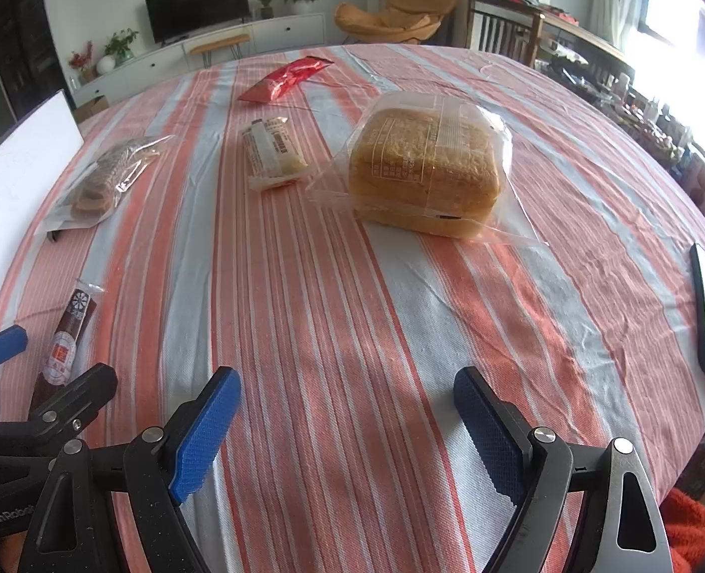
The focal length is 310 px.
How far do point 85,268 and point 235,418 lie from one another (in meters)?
0.156

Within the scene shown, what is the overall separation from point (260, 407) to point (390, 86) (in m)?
0.338

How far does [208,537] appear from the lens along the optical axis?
7.8 cm

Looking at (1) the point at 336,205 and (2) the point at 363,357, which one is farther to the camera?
(1) the point at 336,205

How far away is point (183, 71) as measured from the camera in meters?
1.817

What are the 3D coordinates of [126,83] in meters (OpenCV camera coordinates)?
(-1.920, -1.753, 1.679)

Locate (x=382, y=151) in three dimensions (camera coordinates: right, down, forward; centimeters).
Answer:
(1.4, -6.1, 12.9)

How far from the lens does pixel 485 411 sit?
0.083 metres

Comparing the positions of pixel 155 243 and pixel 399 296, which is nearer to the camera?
pixel 399 296

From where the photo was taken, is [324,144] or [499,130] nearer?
[499,130]

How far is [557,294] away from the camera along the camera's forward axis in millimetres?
140

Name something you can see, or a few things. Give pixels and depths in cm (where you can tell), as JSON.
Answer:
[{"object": "small white bar", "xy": [272, 149], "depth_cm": 18.6}, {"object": "red packet", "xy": [286, 79], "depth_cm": 27.5}, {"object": "white board", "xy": [6, 191]}, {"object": "clear bag", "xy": [424, 171]}]

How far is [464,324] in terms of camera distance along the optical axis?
13.1 centimetres

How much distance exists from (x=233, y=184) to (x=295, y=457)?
0.564ft

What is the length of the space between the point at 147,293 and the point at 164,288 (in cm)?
1.1

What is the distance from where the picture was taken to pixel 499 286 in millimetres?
142

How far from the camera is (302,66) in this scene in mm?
286

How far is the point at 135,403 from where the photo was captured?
10.7cm
